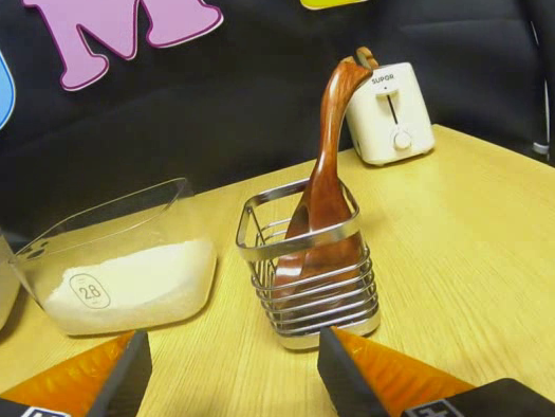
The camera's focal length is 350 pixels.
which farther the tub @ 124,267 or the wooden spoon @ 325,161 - the tub
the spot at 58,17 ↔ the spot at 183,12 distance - 26 centimetres
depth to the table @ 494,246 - 25 centimetres
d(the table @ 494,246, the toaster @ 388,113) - 31 centimetres
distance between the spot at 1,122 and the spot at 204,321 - 71 centimetres
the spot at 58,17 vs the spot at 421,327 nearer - the spot at 421,327
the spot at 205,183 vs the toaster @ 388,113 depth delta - 24 centimetres
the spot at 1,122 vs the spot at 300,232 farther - the spot at 1,122
